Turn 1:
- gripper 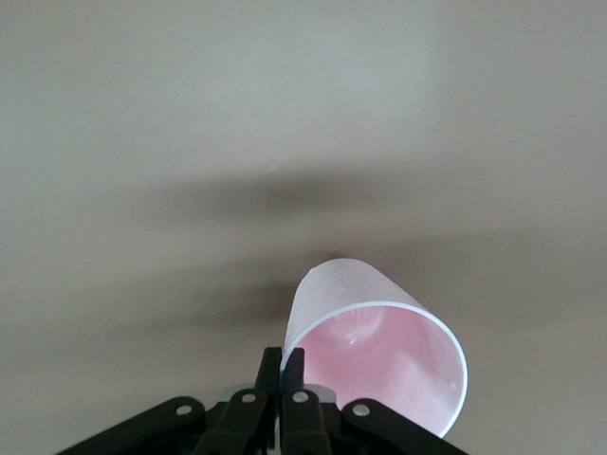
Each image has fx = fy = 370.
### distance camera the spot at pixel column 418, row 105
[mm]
231 mm

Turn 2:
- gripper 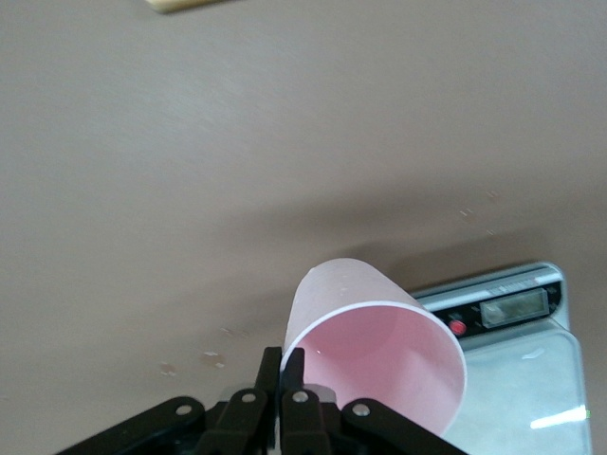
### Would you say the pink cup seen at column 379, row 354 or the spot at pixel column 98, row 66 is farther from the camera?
The spot at pixel column 98, row 66

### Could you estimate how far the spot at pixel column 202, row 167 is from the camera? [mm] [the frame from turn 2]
284 mm

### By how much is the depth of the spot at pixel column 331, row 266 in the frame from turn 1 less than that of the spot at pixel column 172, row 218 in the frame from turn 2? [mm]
63 mm

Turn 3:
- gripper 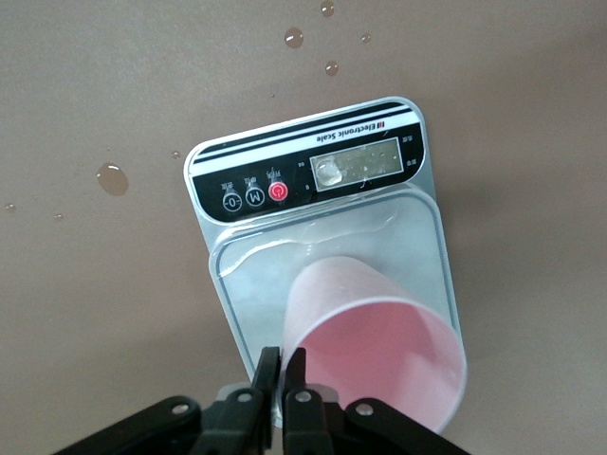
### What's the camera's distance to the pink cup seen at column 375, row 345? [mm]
226 mm

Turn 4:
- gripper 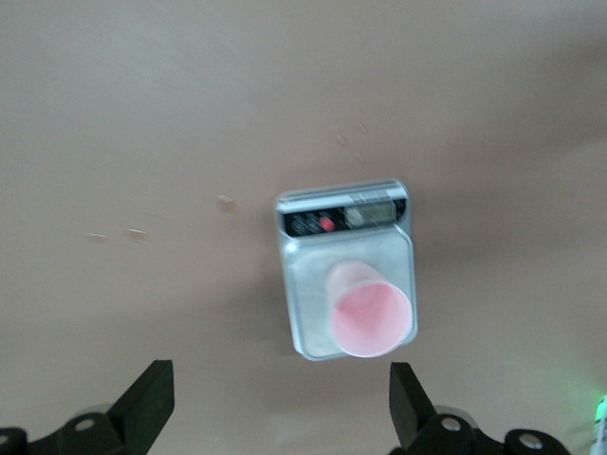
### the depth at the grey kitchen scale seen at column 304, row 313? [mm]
418 mm

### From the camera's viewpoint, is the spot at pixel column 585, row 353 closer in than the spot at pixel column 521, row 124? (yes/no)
No

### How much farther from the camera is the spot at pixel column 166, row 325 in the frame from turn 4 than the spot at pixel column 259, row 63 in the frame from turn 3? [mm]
213 mm

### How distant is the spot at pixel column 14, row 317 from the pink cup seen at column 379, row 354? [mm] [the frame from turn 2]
300 mm

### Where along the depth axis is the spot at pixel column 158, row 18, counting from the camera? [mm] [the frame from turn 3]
215 mm

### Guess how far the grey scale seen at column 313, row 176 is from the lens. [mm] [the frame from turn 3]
223 mm

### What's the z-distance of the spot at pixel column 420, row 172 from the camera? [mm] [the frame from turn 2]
294 mm

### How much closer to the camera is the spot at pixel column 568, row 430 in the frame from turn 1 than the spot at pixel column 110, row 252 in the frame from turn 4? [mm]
105 mm

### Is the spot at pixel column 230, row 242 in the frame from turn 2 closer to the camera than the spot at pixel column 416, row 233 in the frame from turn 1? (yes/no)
No

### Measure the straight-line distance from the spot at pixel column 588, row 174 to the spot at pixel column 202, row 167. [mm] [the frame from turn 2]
313 mm

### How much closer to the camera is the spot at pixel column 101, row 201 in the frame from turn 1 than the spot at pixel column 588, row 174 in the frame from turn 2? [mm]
60 mm

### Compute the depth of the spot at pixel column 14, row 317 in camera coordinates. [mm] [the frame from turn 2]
304 mm

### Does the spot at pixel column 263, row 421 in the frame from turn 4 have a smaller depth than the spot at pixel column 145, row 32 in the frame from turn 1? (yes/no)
No

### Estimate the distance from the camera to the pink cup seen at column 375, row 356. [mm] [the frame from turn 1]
217 mm

